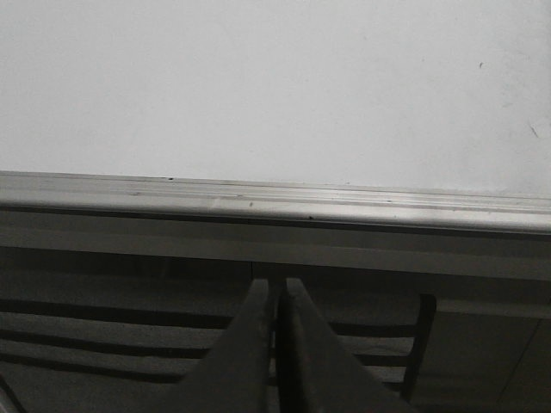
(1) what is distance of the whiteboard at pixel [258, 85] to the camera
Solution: I'd say 24.3cm.
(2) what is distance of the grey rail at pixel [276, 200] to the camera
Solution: I'd say 23.9cm.
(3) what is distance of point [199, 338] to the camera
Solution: I'd say 36.6cm.
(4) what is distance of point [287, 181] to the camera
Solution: I'd say 24.2cm.
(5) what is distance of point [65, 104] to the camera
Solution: I'd say 25.2cm.
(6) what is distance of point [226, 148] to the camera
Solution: I'd say 24.5cm.
